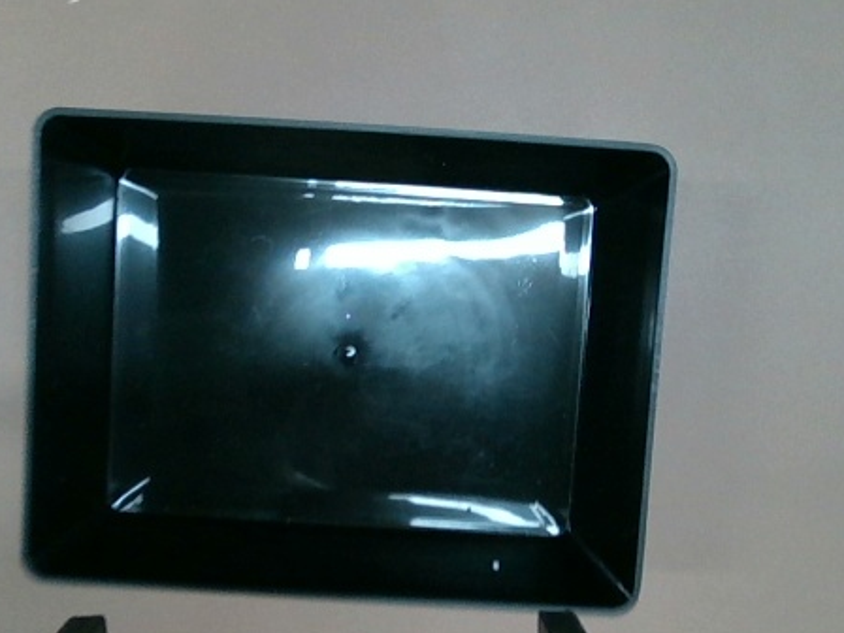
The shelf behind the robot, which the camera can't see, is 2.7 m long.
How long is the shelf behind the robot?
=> The shelf behind the robot is 2.7 m long.
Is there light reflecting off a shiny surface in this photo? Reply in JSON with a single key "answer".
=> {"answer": "yes"}
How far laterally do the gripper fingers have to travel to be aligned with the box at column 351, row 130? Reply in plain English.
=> 3 mm right.
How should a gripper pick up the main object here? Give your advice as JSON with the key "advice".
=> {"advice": "Pinch one of the raised side walls at the rim, with one finger inside and one outside, and lift slowly so it stays level."}
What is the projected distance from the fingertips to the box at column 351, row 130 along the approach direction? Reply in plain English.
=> The box at column 351, row 130: 207 mm.
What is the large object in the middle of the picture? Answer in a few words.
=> An empty black tray
